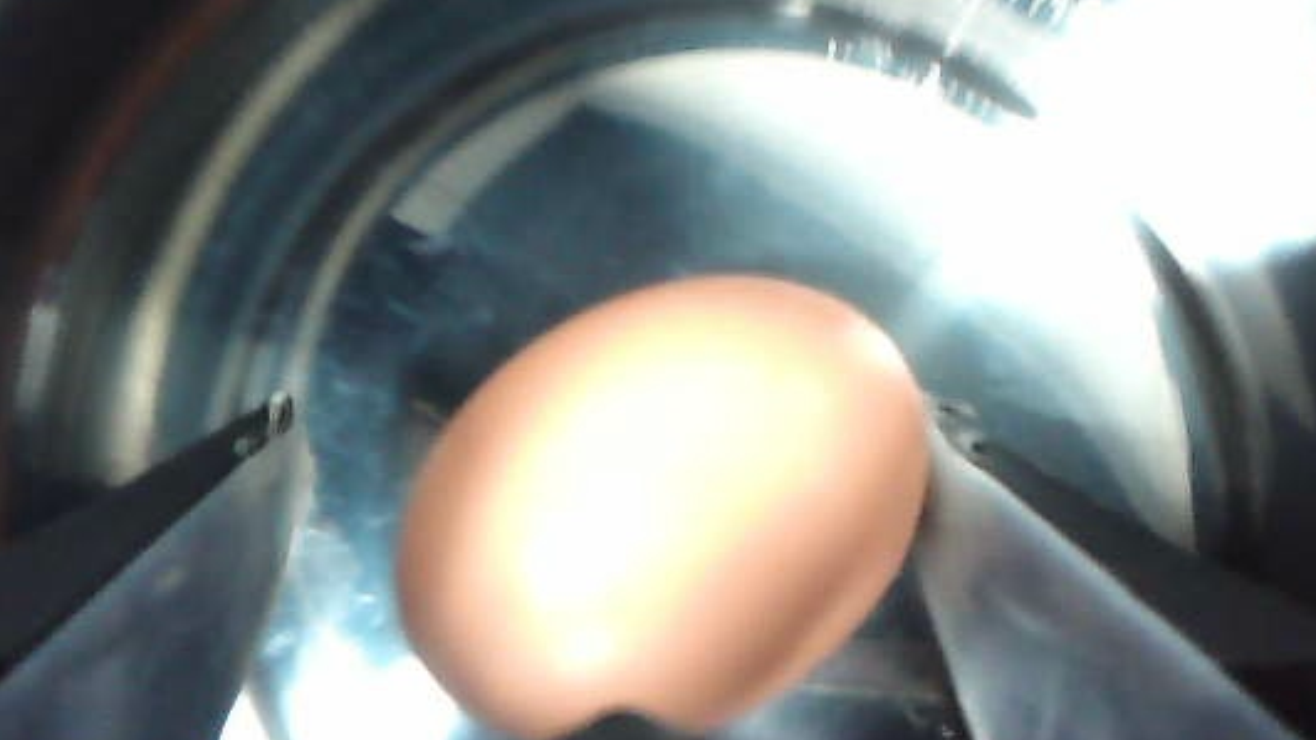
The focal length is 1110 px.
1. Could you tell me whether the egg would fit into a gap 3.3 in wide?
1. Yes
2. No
1
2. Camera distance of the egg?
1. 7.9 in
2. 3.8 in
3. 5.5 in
2
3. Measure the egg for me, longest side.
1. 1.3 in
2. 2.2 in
2
